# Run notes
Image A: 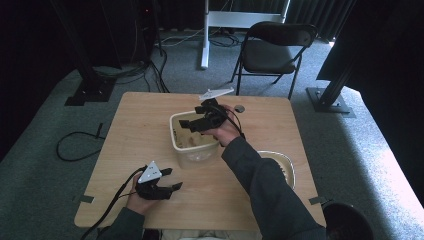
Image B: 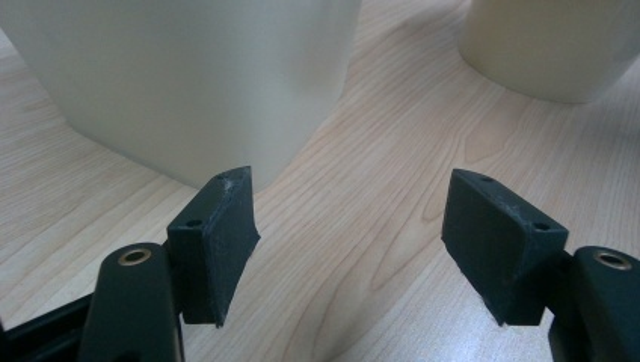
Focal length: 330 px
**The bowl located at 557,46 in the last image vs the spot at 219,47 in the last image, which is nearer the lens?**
spot at 219,47 in the last image

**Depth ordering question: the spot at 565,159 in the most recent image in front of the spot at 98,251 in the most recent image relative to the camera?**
No.

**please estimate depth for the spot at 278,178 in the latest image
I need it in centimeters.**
18.2

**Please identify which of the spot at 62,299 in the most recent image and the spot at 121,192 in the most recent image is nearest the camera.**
spot at 62,299 in the most recent image

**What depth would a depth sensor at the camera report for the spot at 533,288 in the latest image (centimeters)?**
7.3

